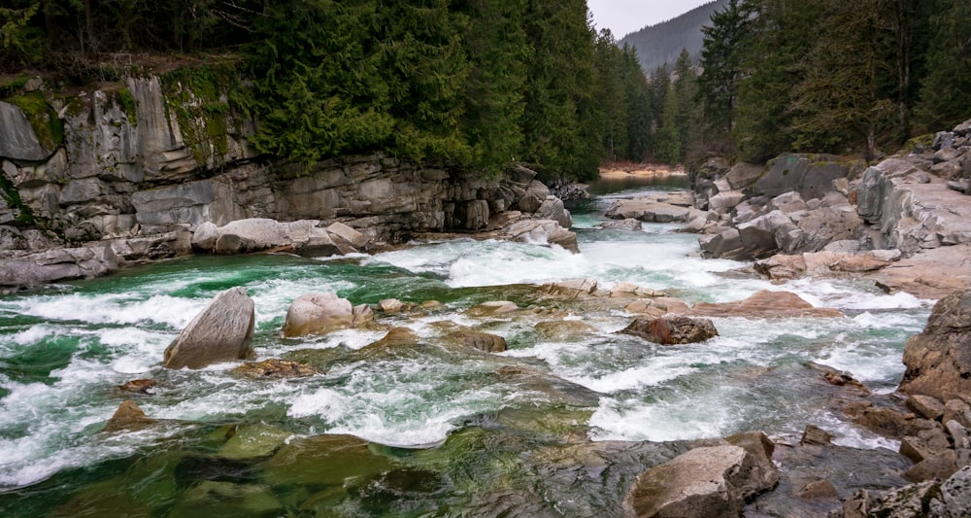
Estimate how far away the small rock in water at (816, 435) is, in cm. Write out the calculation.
Edges: (802, 433), (832, 438)
Actual size ≈ 33.8 cm
Size in the image = √((832 - 802)² + (438 - 433)²) = 30 px
Focal length ≈ 600 px
Depth = focal length · actual size / size in the image = 600 · 33.8 / 30 = 676.0 cm
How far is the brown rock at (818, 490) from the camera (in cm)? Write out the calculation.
Edges: (799, 492), (837, 491)
Actual size ≈ 34.1 cm
Size in the image = √((837 - 799)² + (492 - 491)²) = 38 px
Depth = focal length · actual size / size in the image = 600 · 34.1 / 38 = 538.4 cm
